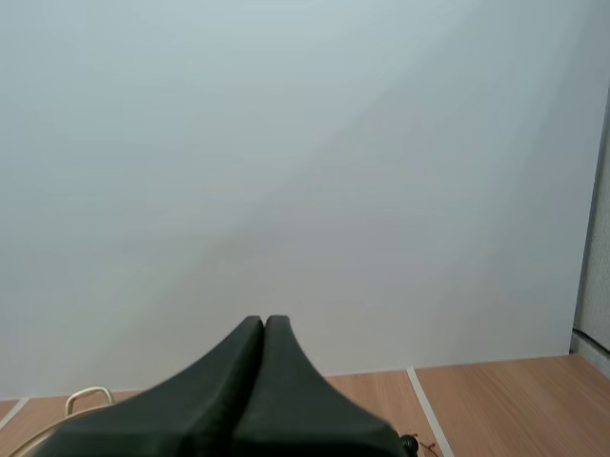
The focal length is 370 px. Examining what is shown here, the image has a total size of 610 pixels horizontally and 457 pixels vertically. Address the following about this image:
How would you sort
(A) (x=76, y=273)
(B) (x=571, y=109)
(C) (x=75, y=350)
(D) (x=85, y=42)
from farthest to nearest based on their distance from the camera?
(C) (x=75, y=350) > (A) (x=76, y=273) > (B) (x=571, y=109) > (D) (x=85, y=42)

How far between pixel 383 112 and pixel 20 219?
1.644 feet

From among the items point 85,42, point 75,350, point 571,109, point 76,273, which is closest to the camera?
point 85,42

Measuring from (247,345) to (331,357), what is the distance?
20.12 inches

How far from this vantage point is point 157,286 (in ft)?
1.729

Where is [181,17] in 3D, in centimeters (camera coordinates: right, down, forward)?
(-14.6, -25.0, 42.5)

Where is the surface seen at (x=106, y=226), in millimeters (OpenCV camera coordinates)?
(-273, -8, 498)

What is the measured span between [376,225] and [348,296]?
0.114 meters

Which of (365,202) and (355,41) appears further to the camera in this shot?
(365,202)

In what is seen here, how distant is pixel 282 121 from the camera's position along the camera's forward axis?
0.464 metres

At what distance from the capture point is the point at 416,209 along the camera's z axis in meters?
0.504

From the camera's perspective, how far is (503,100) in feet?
1.524

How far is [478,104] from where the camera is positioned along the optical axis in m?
0.465

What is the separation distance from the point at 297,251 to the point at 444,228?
8.15 inches

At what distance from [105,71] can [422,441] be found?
59.3cm

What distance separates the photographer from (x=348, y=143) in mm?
474

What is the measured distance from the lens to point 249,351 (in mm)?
88

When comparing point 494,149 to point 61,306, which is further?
point 61,306

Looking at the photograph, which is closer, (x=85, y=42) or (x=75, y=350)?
(x=85, y=42)

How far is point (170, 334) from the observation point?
0.553 meters

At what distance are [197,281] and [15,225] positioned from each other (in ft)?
0.830

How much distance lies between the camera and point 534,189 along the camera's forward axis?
501 millimetres

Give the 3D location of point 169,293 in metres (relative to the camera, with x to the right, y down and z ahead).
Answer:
(-0.199, 0.089, 0.531)
